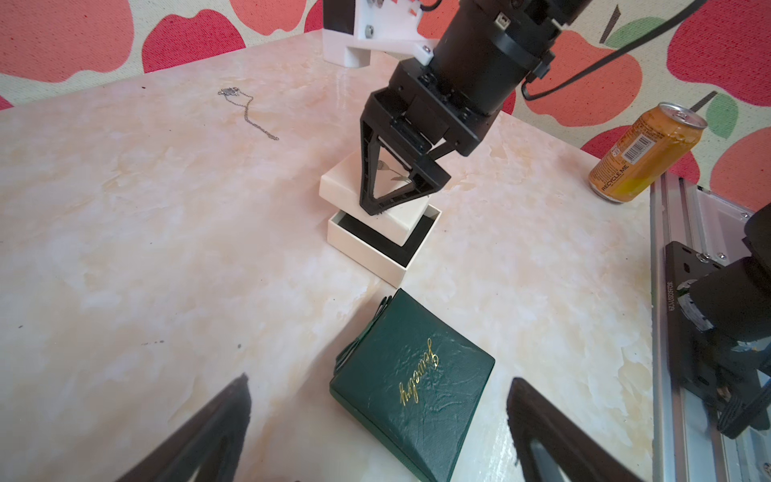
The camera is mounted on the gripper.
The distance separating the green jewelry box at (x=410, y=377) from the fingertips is 9.3 cm.
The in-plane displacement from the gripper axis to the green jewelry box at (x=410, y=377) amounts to 2.0 cm right and 7.1 cm down.
